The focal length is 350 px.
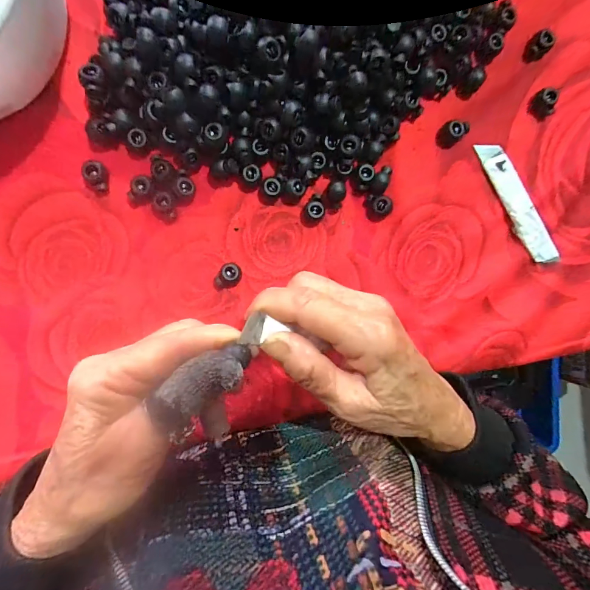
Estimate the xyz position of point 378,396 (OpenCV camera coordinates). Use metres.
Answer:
(0.043, 0.052, 0.180)

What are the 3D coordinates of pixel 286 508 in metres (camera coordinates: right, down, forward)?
(-0.005, 0.124, 0.206)

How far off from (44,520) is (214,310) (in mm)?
142

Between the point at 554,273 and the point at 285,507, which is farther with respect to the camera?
the point at 554,273

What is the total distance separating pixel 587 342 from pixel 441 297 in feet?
0.427

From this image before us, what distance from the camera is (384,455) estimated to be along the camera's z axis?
22.1 cm

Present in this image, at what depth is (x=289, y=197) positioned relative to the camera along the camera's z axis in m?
0.258

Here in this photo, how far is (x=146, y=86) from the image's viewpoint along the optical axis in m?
0.220

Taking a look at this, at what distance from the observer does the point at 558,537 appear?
8.78 inches

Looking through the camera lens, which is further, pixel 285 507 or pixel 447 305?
pixel 447 305

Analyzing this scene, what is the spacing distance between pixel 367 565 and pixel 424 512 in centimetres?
6.5

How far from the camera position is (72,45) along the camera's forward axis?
8.98 inches

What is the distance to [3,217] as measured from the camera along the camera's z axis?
0.771 feet

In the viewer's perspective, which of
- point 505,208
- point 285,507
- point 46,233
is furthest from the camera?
point 505,208

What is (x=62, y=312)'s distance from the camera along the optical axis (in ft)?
0.794

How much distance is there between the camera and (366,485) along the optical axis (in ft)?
0.648

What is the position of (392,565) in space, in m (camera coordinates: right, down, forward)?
(0.043, 0.118, 0.154)

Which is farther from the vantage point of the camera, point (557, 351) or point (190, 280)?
point (557, 351)

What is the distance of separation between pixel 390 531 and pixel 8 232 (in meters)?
0.293

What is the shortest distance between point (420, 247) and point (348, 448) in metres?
0.152

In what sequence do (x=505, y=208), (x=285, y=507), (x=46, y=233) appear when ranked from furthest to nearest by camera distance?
1. (x=505, y=208)
2. (x=46, y=233)
3. (x=285, y=507)

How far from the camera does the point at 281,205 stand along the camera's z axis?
25.9 cm

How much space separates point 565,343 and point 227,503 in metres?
0.278
